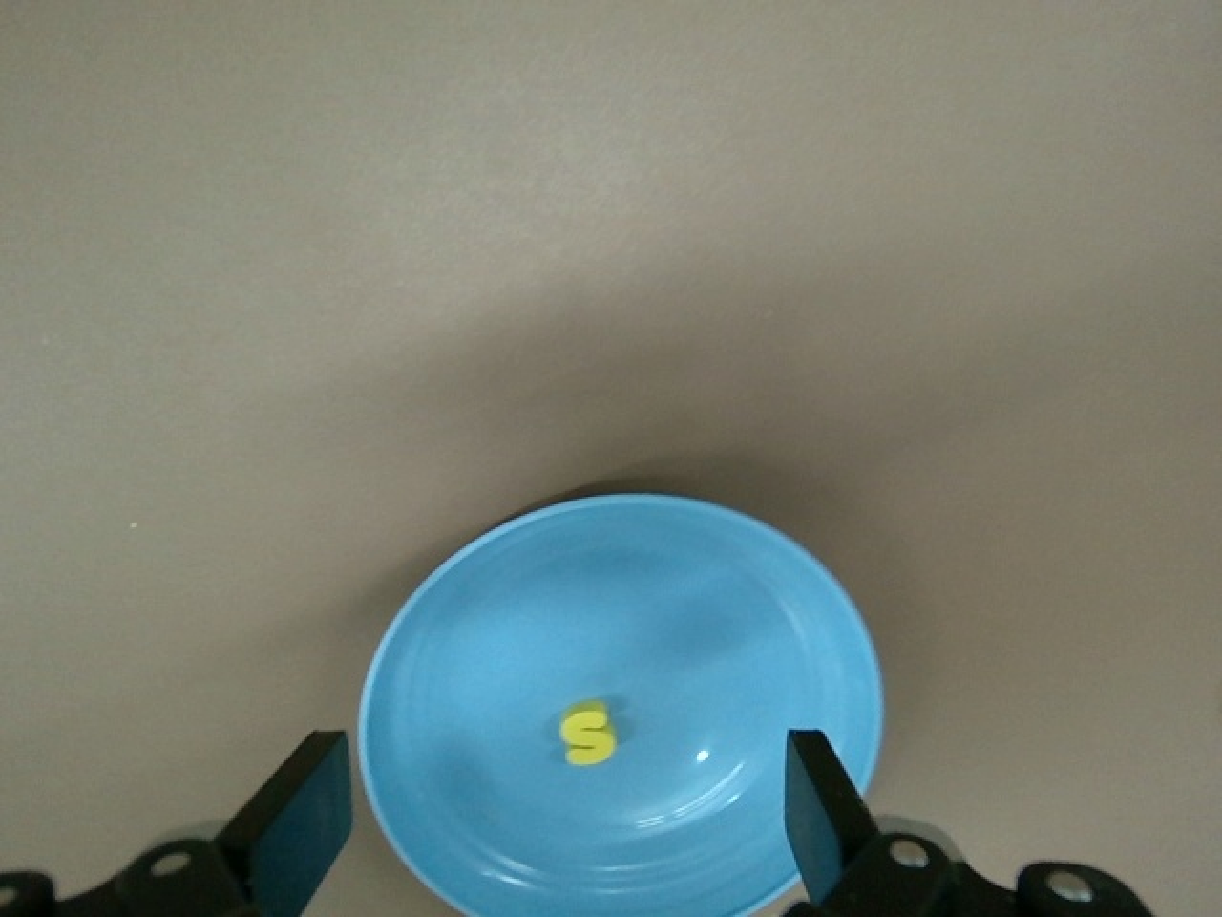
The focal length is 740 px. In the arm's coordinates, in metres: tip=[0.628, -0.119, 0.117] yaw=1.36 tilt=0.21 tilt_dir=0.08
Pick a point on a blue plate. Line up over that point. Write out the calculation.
Blue plate: pixel (669, 610)
Spot straight below the gripper: (570, 552)
Error right in the picture ≈ 0.036 m
Error up in the picture ≈ -0.027 m
Picture right, in the arm's axes = (cos(yaw), sin(yaw)) = (cos(1.36), sin(1.36)) = (0.209, 0.978)
Picture up, in the arm's axes = (-sin(yaw), cos(yaw)) = (-0.978, 0.209)
Move = error right * picture right + error up * picture up = 0.036 * (0.209, 0.978) + (-0.027) * (-0.978, 0.209) = (0.034, 0.030) m
New position = tip + move = (0.628, -0.119) + (0.034, 0.030) = (0.662, -0.089) m
Length of the move = sqrt(0.034^2 + 0.030^2) = 0.045 m
Lined up to begin with (within 0.02 m)? 0.045 >= 0.02, so no
